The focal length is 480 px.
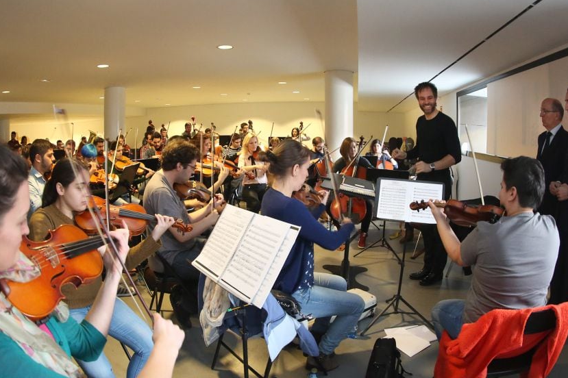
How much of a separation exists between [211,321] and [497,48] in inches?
144

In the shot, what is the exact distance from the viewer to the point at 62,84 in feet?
29.3

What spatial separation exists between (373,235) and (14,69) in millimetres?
5532

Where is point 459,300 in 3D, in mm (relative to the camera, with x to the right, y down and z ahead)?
(927, 596, 2603)

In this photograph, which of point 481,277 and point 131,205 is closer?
point 481,277

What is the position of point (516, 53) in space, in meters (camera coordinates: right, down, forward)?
(2.12, -1.24, 4.63)

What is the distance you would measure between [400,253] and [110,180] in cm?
335

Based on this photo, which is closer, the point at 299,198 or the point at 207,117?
the point at 299,198

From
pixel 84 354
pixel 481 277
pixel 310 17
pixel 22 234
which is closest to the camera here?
pixel 22 234

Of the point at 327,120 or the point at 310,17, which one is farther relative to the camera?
the point at 327,120

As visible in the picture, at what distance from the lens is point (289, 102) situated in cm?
1606

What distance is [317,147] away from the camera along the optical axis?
23.1 ft

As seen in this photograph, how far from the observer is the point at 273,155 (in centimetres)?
267

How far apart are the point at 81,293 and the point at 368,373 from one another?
1.43 m

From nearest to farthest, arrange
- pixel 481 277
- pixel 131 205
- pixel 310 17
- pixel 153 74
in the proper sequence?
pixel 481 277 < pixel 131 205 < pixel 310 17 < pixel 153 74

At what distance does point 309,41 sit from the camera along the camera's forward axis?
18.5 feet

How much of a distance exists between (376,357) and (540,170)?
1.18 m

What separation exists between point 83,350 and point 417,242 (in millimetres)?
4415

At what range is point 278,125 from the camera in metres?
16.3

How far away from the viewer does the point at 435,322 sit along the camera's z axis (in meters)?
2.54

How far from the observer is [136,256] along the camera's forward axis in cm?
238

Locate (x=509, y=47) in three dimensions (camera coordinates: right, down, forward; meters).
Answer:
(1.93, -1.21, 4.34)

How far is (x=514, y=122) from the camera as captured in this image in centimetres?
538
